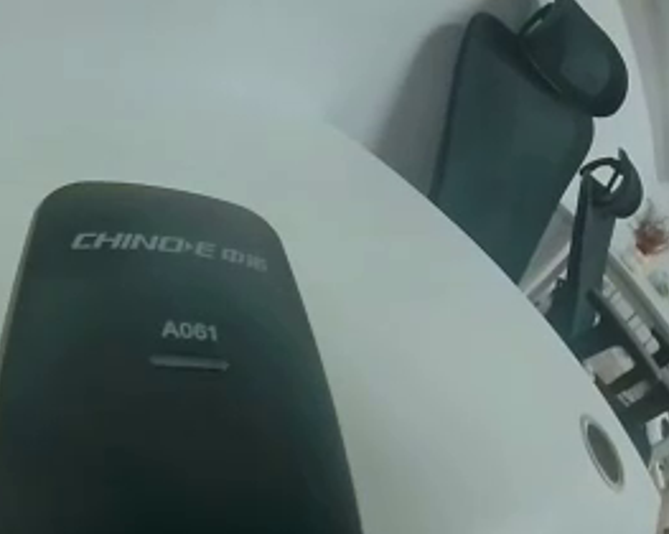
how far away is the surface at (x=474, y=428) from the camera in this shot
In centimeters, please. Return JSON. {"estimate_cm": 23.3}
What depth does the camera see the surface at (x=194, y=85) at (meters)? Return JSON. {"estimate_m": 0.411}
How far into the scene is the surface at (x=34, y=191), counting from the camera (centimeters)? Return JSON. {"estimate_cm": 18.2}
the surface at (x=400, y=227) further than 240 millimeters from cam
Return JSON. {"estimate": true}
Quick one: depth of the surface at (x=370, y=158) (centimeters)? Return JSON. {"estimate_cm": 51.3}
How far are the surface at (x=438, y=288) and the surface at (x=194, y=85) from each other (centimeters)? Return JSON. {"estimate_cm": 32.5}
